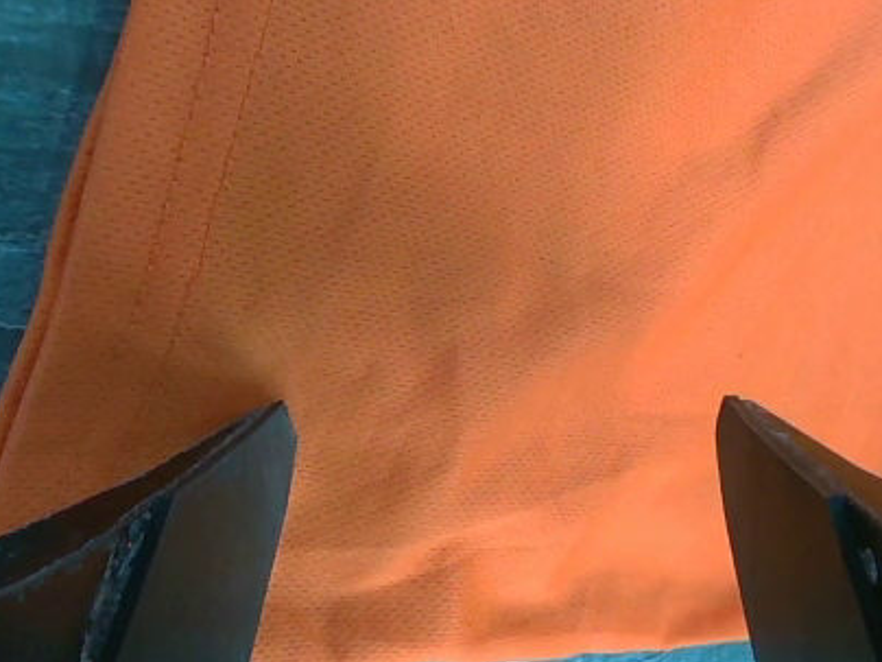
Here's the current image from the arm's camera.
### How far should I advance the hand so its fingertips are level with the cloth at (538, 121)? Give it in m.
About 0.047 m

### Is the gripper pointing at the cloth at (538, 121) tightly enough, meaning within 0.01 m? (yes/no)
No

